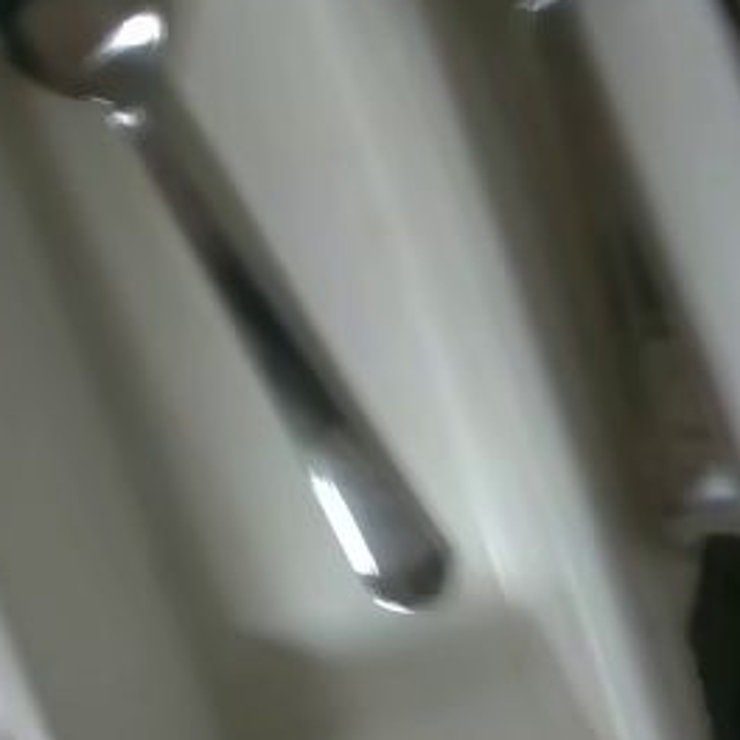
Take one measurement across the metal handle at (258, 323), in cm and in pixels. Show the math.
Real size ≈ 12.6 cm
Edges: (131, 111), (427, 603)
Apparent size = √((427 - 131)² + (603 - 111)²) = 574 px
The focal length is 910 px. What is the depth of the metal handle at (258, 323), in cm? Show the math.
Depth = focal length · real size / apparent size = 910 · 12.6 / 574 = 20.0 cm
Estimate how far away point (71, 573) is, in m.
0.18
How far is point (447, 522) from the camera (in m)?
0.20
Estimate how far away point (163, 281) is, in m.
0.20
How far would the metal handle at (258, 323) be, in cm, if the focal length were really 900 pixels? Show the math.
Depth = focal length · real size / apparent size = 900 · 12.6 / 574 = 19.8 cm
